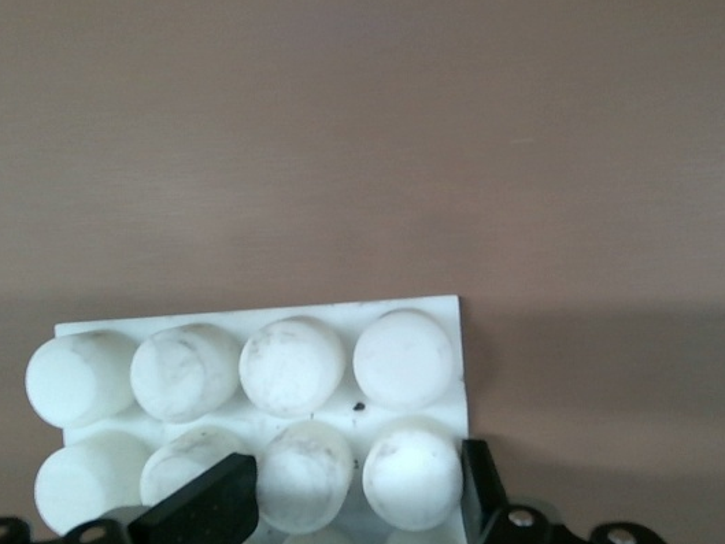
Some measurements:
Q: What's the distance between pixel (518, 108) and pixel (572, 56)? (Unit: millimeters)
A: 21 mm
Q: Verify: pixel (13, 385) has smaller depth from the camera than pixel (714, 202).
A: nope
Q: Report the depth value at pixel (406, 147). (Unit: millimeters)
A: 159 mm
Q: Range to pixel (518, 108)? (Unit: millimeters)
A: 153 mm
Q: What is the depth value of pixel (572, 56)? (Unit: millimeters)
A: 150 mm
